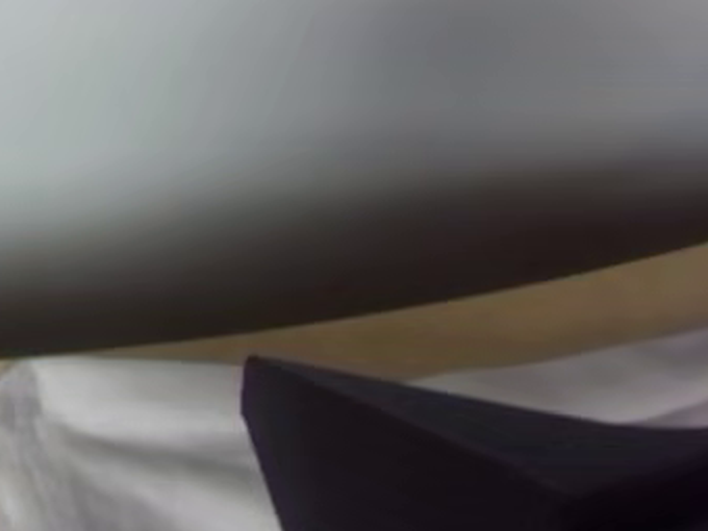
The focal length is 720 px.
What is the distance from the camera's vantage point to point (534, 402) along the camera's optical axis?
221 millimetres

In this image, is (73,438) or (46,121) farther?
(46,121)

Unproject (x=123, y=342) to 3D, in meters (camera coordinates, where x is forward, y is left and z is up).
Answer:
(0.370, 0.122, -0.042)

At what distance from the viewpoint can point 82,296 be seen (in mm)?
336

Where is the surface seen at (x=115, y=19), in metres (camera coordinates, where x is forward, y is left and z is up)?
(0.238, 0.083, 0.089)

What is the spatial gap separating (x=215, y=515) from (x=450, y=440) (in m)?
0.12

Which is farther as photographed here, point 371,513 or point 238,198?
point 238,198

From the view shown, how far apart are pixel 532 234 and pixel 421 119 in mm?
135

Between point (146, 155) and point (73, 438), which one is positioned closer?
point (73, 438)

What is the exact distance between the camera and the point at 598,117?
377 mm

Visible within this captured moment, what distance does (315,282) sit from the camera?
15.31 inches

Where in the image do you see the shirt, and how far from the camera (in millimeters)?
(117, 490), 173 millimeters

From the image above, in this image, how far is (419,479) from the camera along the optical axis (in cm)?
7.5

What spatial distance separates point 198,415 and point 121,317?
0.589 feet

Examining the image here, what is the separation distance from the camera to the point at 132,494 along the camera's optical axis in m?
0.17

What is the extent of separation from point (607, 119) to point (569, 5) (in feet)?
0.29

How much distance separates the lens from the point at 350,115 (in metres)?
0.31

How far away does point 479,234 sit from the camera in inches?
16.18
